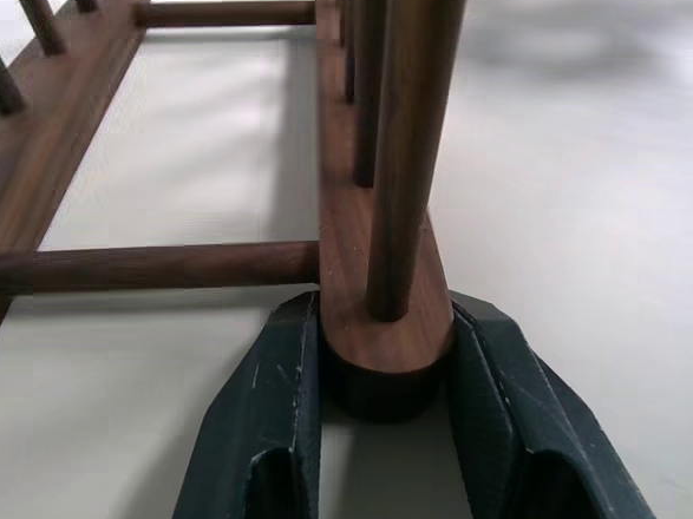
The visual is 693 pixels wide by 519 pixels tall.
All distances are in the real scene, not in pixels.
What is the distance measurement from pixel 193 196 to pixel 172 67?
0.075 metres

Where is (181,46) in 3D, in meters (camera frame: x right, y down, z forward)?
(-0.067, -0.086, 0.186)

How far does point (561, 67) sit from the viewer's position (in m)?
0.184

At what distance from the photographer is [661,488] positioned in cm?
8.2

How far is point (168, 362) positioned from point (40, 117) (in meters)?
0.085

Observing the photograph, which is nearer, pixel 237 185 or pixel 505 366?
pixel 505 366

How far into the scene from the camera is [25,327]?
0.100m

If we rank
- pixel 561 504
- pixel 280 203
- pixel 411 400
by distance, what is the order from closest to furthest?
pixel 561 504
pixel 411 400
pixel 280 203

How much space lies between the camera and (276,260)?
0.098 meters

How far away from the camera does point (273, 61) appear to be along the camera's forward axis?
0.179m

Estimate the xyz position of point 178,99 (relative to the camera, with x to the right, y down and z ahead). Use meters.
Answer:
(-0.060, -0.058, 0.167)

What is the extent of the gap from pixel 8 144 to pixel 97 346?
0.064 m

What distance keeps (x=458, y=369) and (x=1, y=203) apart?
0.360 feet

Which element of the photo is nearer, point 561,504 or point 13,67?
point 561,504

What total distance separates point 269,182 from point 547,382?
3.77 inches

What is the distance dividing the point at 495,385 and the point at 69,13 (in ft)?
0.646

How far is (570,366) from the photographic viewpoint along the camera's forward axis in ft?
0.322

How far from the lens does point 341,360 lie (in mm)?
77

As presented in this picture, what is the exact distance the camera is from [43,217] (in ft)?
0.392

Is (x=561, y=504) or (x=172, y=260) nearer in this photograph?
(x=561, y=504)

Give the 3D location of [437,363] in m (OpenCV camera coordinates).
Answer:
(0.015, 0.017, 0.078)

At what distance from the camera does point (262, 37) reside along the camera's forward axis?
0.192 meters

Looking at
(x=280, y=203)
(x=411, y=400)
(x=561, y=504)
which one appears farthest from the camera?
(x=280, y=203)
